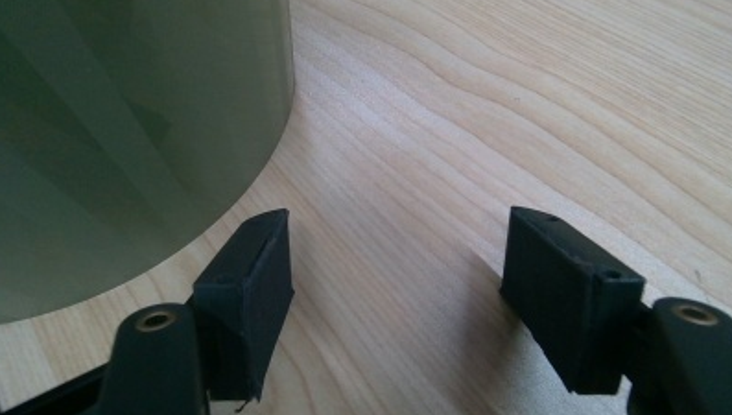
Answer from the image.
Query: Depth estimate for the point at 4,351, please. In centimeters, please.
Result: 9.9 centimeters.
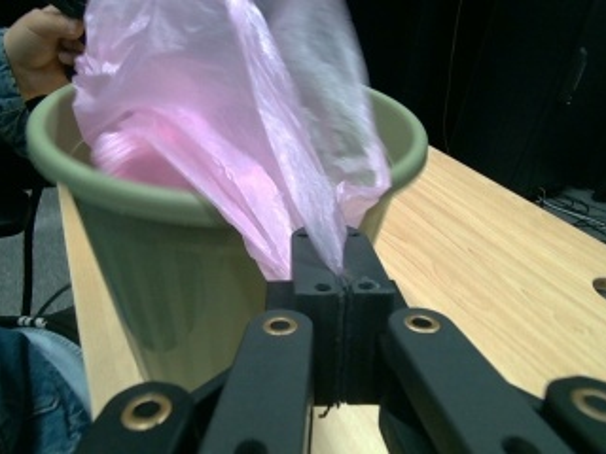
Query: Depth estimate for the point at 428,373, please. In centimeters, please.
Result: 5.9 centimeters.
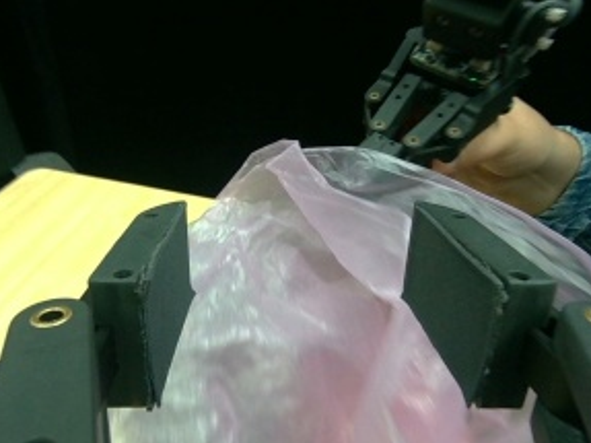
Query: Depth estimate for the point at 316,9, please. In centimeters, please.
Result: 107.6 centimeters.
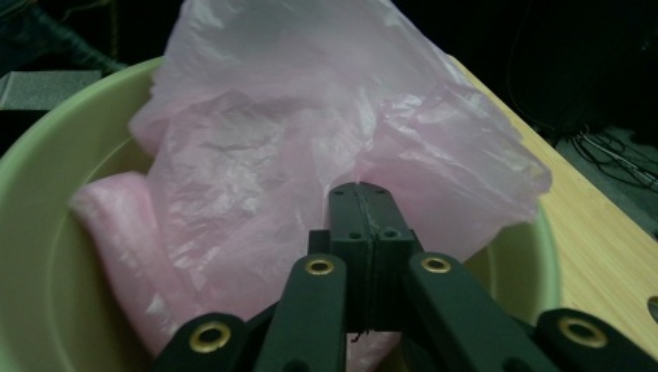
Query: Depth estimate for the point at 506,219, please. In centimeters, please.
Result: 11.8 centimeters.
